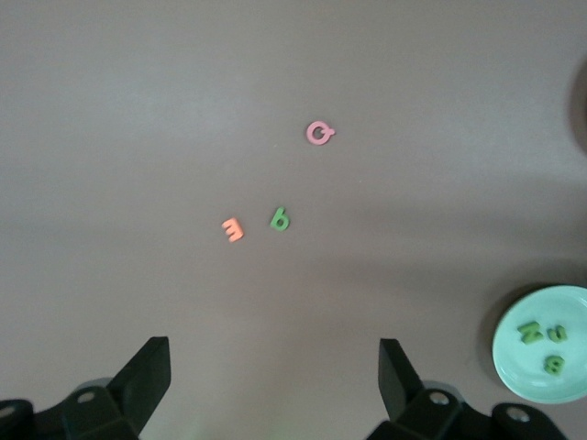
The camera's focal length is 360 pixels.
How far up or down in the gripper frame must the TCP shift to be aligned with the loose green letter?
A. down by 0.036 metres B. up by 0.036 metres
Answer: B.
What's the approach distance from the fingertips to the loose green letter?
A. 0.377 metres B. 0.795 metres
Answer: A.
